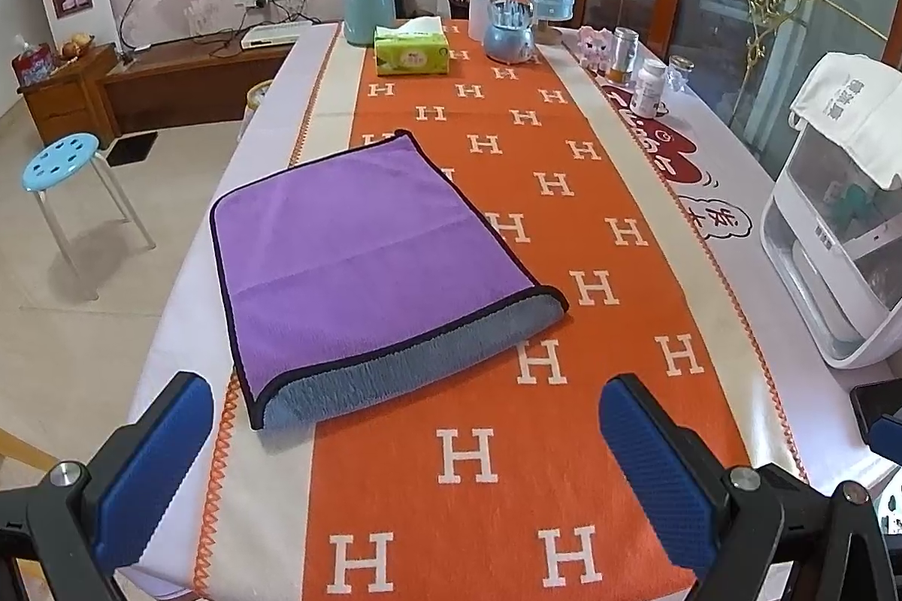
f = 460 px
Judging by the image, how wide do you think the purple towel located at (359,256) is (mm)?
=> 299 mm.
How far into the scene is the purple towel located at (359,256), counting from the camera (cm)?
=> 47.9 cm.
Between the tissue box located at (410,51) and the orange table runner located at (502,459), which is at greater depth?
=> The tissue box.
